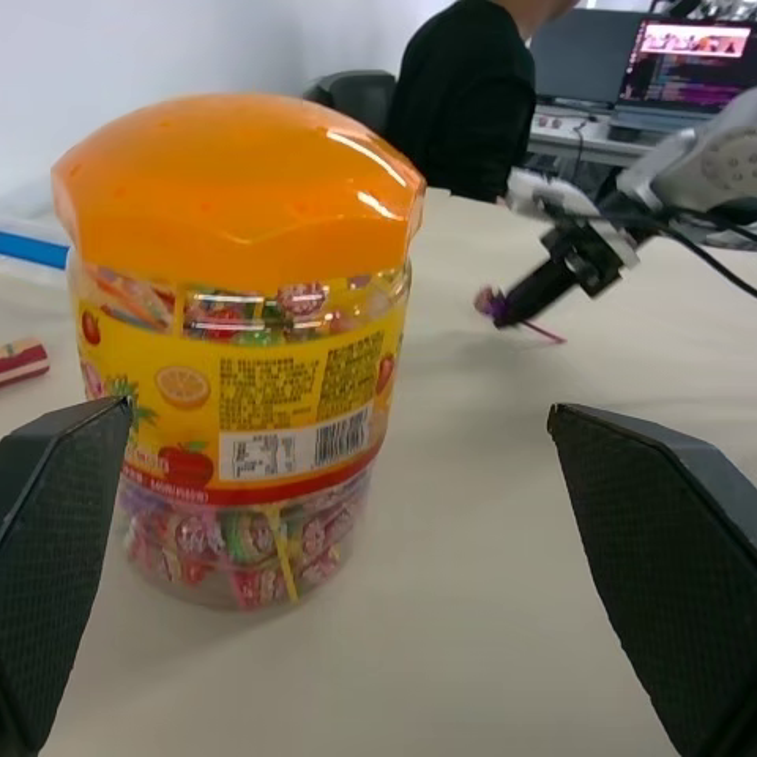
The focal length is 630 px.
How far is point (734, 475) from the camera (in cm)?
7.0
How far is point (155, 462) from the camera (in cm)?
22.0
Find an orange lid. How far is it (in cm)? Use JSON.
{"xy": [248, 193], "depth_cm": 18.1}
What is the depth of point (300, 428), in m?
0.212
